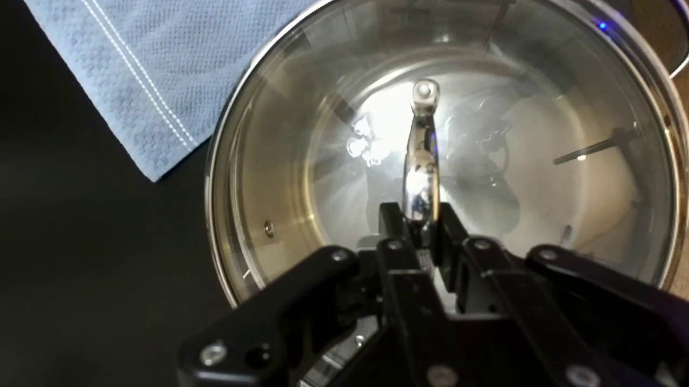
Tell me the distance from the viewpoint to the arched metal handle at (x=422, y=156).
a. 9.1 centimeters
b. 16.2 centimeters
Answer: b
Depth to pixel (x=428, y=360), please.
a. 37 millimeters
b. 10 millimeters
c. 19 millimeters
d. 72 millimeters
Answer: d
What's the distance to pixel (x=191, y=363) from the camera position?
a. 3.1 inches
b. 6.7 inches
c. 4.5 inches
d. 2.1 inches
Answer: a
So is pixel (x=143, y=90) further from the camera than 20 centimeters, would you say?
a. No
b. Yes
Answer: b
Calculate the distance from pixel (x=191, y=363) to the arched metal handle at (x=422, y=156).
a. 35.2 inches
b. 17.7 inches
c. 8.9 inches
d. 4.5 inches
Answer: d
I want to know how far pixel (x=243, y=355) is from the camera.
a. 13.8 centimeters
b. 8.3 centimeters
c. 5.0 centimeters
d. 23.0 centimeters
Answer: b
